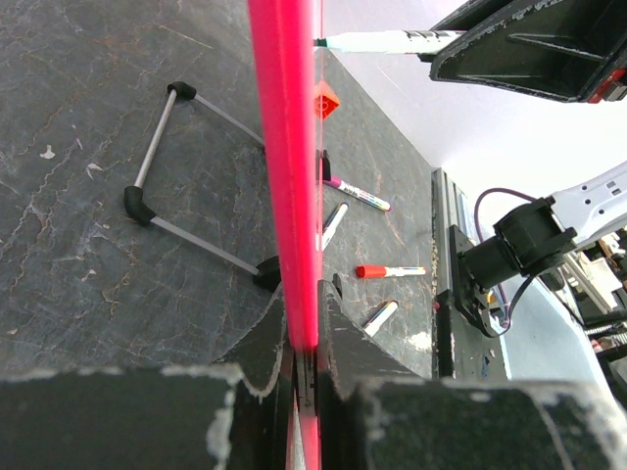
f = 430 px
The point at (136,132) lies at roughly 30 centimetres from the camera.
Looking through the camera, the point at (38,262) is about 20 centimetres away.
The camera depth at the point at (414,296) is 47 centimetres.
The distance from the point at (415,171) to the point at (414,296) is 32 centimetres.
The distance of the point at (38,262) from the point at (479,269) is about 53 centimetres.
The depth of the point at (415,171) is 73 centimetres.
